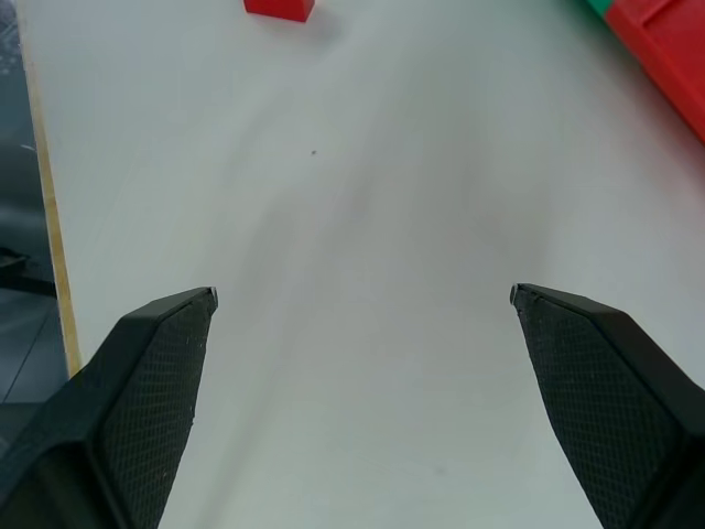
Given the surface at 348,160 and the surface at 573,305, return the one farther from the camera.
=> The surface at 348,160.
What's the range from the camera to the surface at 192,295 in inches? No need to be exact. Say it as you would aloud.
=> Four inches.
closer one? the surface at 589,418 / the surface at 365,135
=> The surface at 589,418.
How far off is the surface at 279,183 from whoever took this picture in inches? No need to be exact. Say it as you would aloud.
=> Seven inches.
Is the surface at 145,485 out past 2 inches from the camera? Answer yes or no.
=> Yes.
